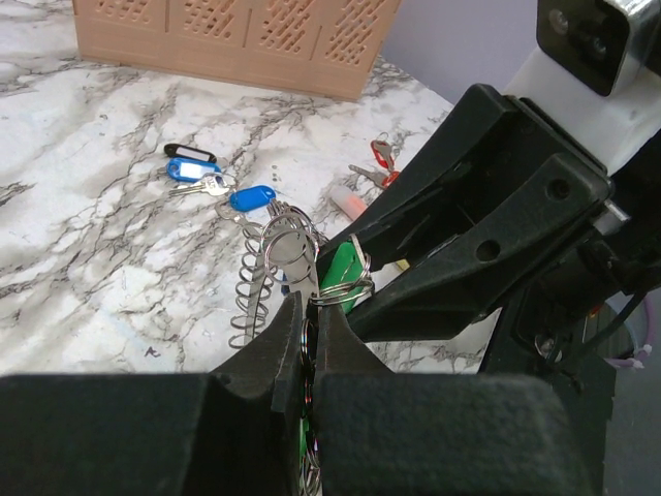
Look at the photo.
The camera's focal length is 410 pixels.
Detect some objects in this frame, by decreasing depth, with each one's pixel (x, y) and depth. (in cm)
1. beige plastic basket: [331, 48]; 47.8 cm
2. black key tag: [172, 150]; 38.0 cm
3. blue key tag: [251, 198]; 37.5 cm
4. silver key: [212, 184]; 37.3 cm
5. blue key tag: [185, 169]; 36.7 cm
6. silver key: [225, 211]; 36.2 cm

